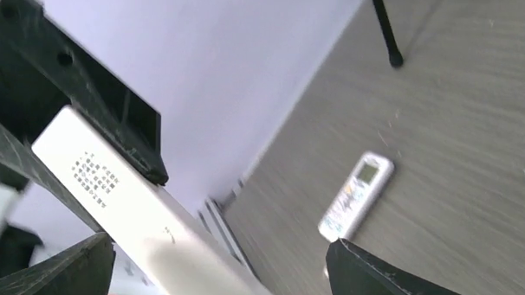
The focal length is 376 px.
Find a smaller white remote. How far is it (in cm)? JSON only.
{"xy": [356, 194], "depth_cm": 50.4}
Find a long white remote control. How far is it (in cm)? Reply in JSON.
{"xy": [169, 250], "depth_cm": 15.7}
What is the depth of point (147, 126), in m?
0.227
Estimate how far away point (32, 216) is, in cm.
78.4
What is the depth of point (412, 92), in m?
0.522
